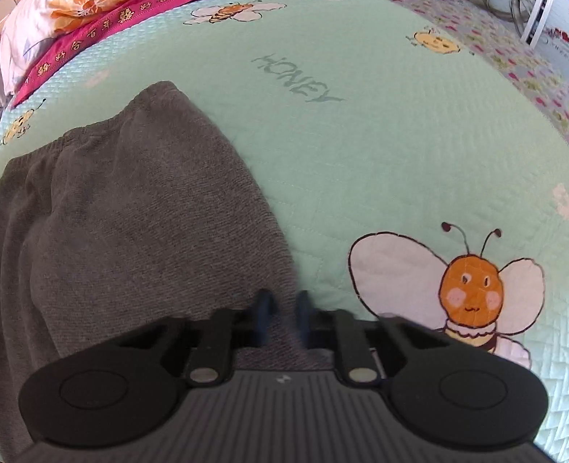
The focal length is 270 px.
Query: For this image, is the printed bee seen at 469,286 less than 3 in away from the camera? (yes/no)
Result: no
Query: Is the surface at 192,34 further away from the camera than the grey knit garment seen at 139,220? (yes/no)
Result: yes
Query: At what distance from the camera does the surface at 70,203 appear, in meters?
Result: about 0.153 m
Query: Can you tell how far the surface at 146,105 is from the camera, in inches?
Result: about 8.8 in
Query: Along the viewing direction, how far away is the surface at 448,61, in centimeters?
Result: about 30.2 cm
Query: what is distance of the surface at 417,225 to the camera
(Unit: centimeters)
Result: about 18.3 cm
